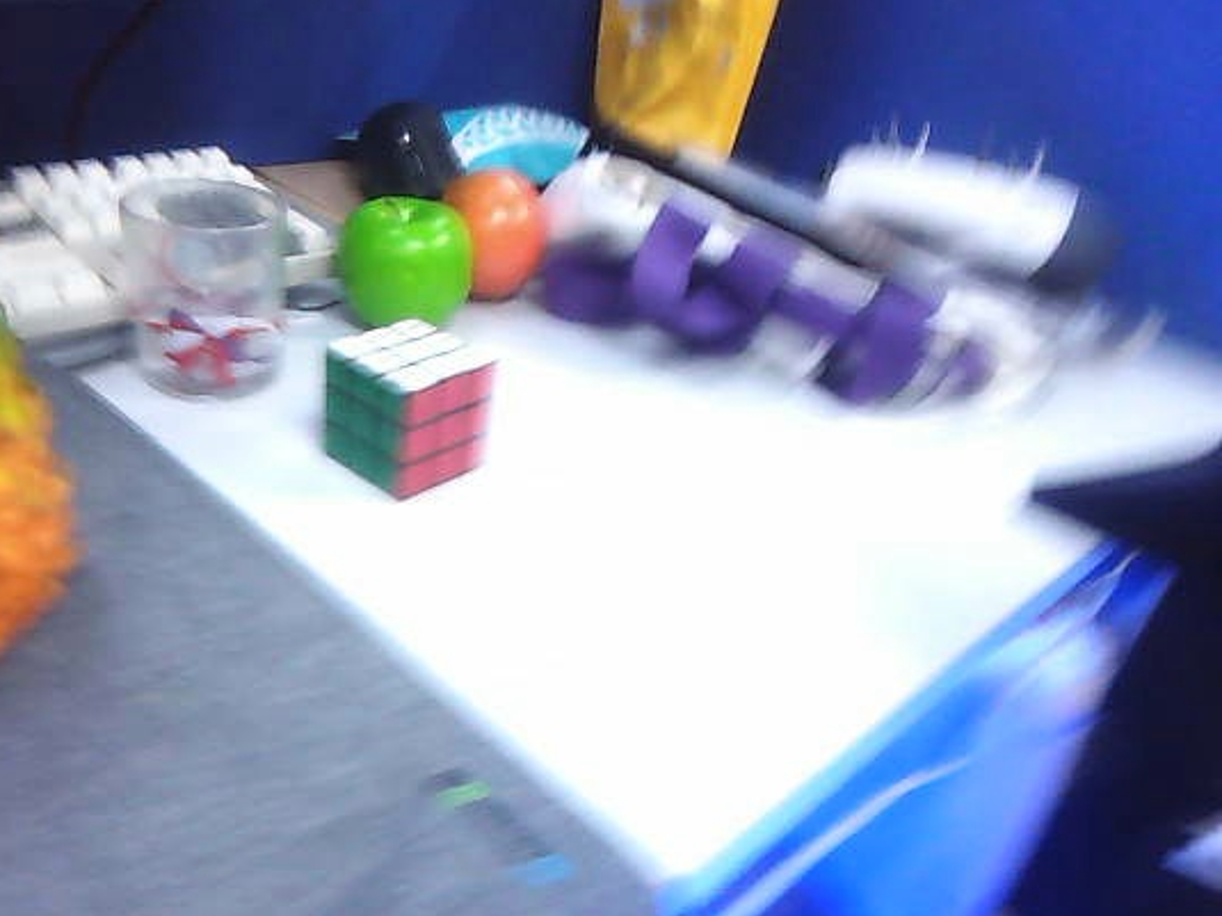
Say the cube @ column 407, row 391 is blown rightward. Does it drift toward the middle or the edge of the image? the middle
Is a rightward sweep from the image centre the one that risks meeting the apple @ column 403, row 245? no
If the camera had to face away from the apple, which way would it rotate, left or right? right
